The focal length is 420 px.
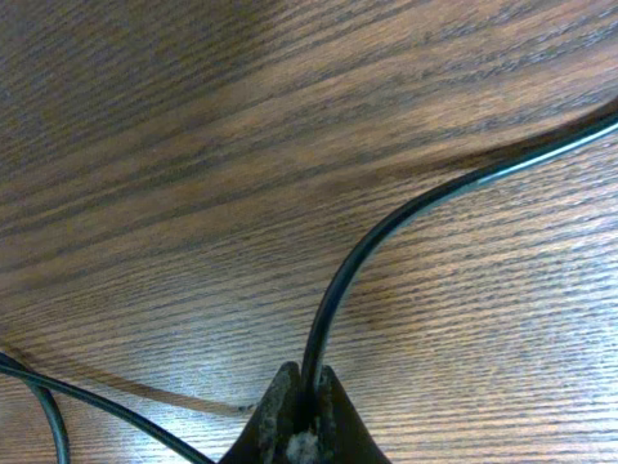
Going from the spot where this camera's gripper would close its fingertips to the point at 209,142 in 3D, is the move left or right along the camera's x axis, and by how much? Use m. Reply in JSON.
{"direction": "left", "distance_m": 0.026}

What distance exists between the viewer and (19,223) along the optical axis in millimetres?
142

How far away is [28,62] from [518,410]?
16.6cm

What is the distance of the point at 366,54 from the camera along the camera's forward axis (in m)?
0.092

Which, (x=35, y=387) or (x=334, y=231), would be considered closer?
(x=334, y=231)

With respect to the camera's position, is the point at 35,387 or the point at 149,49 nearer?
the point at 149,49

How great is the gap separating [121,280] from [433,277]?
0.309 feet

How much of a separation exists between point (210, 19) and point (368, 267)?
0.073 m

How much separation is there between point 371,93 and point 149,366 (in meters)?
0.108

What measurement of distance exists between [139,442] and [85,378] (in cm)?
3.0

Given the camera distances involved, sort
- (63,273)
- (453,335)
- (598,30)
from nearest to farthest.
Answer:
(598,30)
(453,335)
(63,273)

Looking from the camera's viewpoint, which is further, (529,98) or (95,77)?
(95,77)

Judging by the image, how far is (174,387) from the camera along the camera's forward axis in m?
0.134

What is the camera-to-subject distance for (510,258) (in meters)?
0.091

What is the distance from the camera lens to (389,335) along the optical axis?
0.344ft

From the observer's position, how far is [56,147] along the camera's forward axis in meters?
0.129

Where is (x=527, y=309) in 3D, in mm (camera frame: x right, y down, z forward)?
(49, 17, 93)

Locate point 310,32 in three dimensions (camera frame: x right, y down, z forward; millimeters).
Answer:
(0, -46, 95)

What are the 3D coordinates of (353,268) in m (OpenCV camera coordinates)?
(0.011, 0.009, 0.102)

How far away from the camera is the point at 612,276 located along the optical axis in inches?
3.36

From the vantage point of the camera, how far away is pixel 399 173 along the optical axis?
0.095 metres

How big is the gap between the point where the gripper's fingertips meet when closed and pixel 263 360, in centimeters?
2.8

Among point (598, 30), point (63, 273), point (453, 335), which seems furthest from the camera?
point (63, 273)

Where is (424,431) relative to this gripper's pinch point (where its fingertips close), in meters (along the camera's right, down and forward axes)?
(0.030, 0.017, 0.012)

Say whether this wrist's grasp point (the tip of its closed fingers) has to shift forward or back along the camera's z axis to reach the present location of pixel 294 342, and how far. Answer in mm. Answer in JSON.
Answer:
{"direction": "forward", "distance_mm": 20}

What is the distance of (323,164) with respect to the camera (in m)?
0.101

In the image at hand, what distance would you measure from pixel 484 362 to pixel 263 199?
0.220ft
